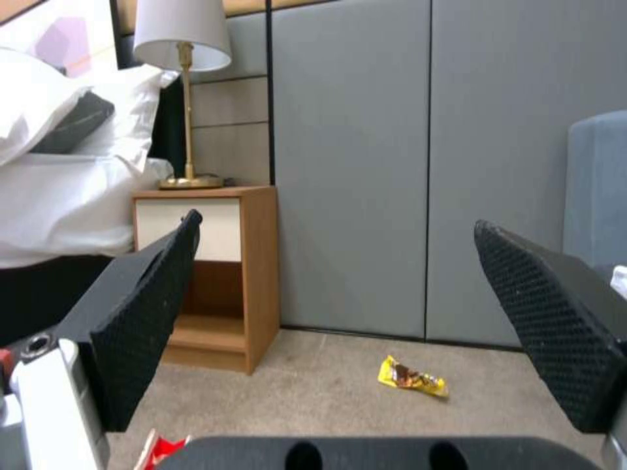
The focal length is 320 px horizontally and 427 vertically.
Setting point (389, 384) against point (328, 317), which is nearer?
point (389, 384)

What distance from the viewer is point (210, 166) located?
1238mm

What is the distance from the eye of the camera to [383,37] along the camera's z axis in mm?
1039

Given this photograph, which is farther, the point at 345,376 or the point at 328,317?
the point at 328,317

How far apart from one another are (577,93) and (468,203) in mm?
371

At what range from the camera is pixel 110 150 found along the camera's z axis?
0.987 m

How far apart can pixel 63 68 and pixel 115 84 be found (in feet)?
1.321

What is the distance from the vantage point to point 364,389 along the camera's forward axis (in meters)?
0.878

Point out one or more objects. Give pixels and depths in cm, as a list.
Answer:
- yellow wrapper (413,378): 86.2 cm

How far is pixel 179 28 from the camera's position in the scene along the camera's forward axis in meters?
0.887

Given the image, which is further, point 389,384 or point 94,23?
point 94,23

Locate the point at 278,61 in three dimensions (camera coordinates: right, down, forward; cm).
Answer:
(-12.7, -46.0, 113.0)

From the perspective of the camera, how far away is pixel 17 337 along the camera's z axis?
74.3 centimetres

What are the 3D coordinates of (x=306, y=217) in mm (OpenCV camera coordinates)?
(-28, -47, 1176)

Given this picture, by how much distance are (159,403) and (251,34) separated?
36.77 inches

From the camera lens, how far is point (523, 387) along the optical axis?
86.6 cm

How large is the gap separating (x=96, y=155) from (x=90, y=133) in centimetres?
8.7

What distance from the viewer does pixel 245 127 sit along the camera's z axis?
1.186 meters
